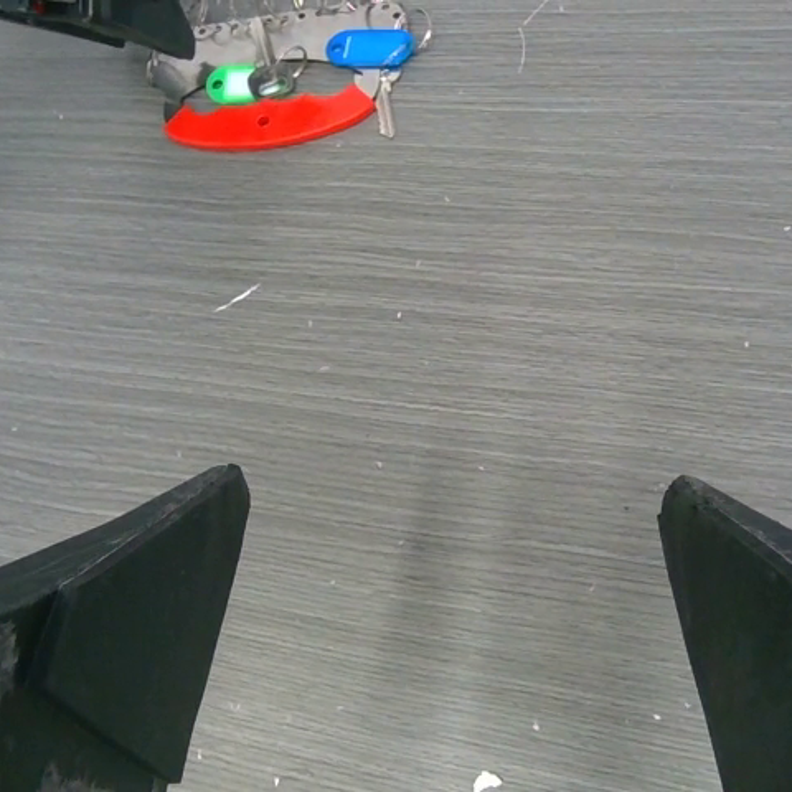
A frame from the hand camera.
In the direction the fingers point, how far is the blue key ahead of the jaws in inches? Round it. Just the number.
=> 12
How far do I need to slide sideways to line up with the blue key in inches? Round it. Just the number. Count left as positive.
=> 2
